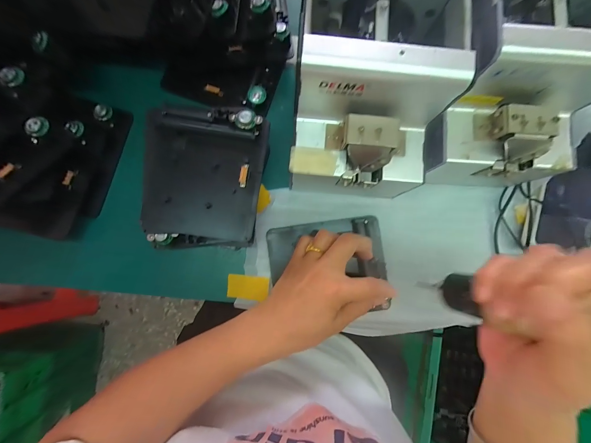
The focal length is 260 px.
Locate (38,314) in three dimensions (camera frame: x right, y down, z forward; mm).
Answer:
(-823, 297, 836)

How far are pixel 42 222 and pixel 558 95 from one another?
0.529m

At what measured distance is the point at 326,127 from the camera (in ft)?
0.787

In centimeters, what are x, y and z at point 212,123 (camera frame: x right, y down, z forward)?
(-8.3, -9.8, 25.9)

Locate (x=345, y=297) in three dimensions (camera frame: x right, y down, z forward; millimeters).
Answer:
(46, 71, 243)

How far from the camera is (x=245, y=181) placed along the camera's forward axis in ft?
0.861

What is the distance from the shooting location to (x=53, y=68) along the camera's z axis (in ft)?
0.853

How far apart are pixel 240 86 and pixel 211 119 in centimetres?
8.3

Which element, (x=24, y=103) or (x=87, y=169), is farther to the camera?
(x=87, y=169)

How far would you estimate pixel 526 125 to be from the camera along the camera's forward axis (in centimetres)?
22.2

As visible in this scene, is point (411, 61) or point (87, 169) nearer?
point (411, 61)

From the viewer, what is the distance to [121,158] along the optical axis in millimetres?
314

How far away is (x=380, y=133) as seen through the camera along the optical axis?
21.8 cm

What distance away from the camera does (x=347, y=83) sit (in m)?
0.191

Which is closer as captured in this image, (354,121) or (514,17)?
(354,121)

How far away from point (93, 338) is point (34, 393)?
0.222m

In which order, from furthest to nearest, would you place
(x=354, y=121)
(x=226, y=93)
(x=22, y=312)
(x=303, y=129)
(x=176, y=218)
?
(x=22, y=312), (x=226, y=93), (x=176, y=218), (x=303, y=129), (x=354, y=121)

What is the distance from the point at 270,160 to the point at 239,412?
11.30 inches

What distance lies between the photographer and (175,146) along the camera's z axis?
260mm

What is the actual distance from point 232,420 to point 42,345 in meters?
0.977

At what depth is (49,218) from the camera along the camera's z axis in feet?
0.916

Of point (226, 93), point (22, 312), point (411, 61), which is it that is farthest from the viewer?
point (22, 312)

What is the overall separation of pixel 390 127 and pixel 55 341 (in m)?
1.217
